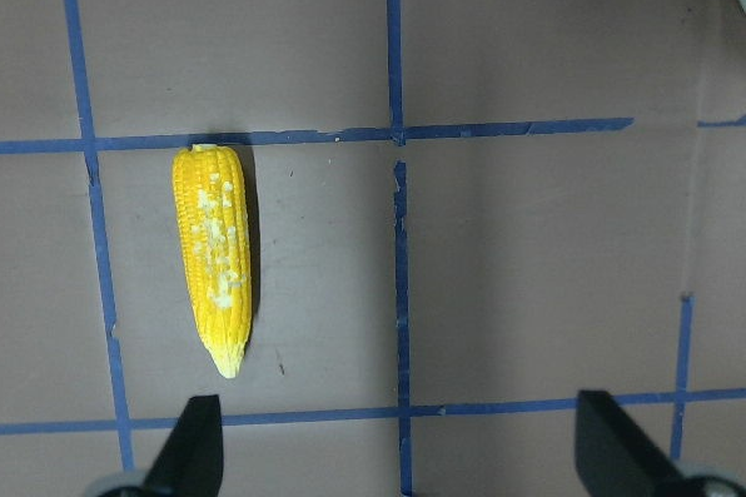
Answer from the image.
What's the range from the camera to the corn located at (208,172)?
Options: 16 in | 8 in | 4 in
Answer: 16 in
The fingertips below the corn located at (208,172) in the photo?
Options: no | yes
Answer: yes
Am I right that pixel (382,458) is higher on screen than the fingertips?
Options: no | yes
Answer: no
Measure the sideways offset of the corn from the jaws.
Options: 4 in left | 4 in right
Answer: 4 in left
